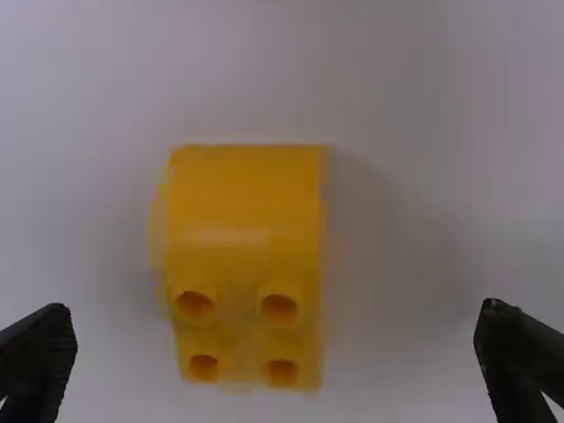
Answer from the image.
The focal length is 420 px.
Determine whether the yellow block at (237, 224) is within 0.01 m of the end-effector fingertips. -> Nope
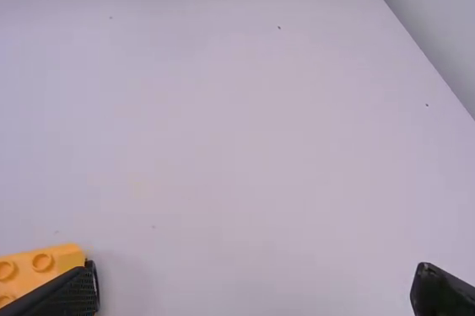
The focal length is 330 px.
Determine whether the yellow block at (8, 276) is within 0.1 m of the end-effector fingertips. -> Nope
